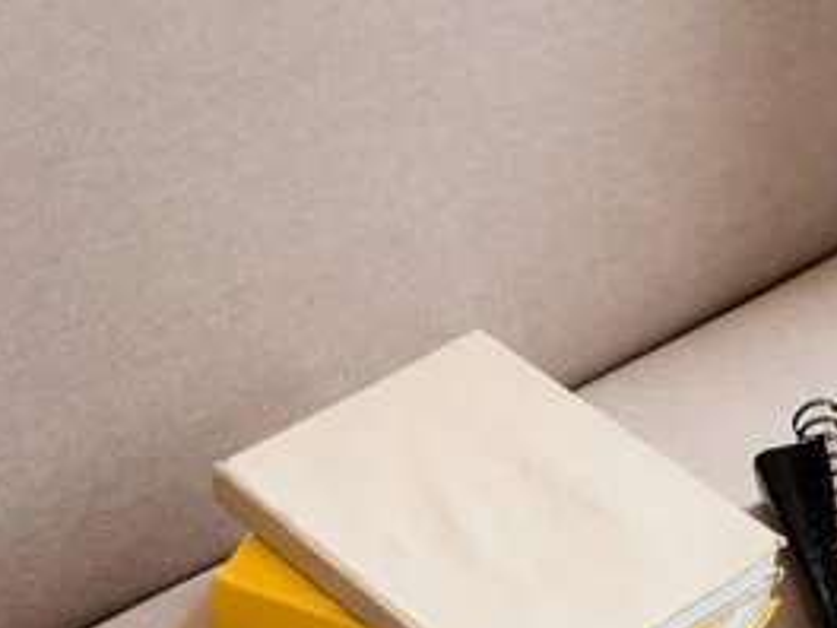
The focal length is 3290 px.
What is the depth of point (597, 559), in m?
1.345
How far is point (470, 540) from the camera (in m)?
1.347
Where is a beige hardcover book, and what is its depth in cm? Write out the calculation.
Position in the image: (502, 531)
Endpoints: (217, 467), (768, 588)
Span in the image = √((768 - 217)² + (588 - 467)²) = 564 px
Real span ≈ 23.2 cm
Distance from the camera = focal length × real span / span in the image = 3290 × 23.2 / 564 = 135.3 cm
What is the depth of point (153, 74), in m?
1.337
